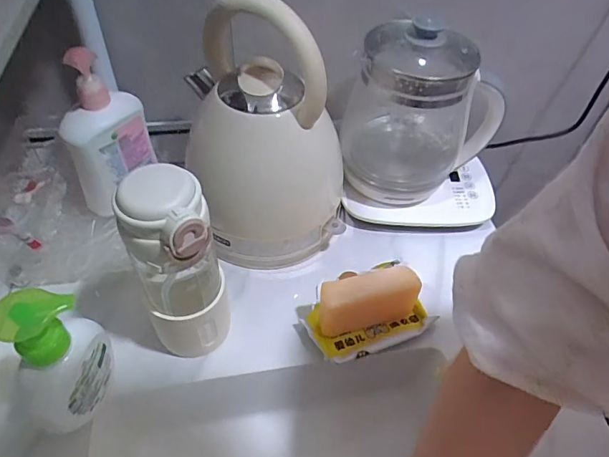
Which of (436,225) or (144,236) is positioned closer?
(144,236)

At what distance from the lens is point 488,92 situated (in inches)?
21.31

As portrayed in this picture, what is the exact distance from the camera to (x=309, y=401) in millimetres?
497

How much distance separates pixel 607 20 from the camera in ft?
2.065

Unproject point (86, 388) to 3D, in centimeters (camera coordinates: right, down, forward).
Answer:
(-18.4, 13.5, 38.8)

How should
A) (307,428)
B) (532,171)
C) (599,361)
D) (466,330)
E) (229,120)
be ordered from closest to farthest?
(599,361) → (466,330) → (229,120) → (307,428) → (532,171)

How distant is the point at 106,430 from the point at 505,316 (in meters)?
0.406

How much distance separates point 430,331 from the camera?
1.607ft

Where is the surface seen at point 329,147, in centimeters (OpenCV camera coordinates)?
(2.8, -9.2, 52.2)

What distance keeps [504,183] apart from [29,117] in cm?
75.7

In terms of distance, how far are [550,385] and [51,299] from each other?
0.337m

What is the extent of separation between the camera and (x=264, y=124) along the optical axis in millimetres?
457

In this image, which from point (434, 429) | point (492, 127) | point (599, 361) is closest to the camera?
point (599, 361)

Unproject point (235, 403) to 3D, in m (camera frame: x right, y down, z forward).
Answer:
(-0.074, 0.187, 0.488)

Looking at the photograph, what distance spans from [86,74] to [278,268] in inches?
11.34

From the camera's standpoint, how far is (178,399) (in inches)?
18.37

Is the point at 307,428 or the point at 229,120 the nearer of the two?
the point at 229,120

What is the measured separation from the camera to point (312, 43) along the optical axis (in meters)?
0.412

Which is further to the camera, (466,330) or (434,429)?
(434,429)

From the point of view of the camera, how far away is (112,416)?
46.4cm

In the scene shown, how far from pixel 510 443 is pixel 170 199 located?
0.958 ft

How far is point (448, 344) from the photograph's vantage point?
47.8 centimetres
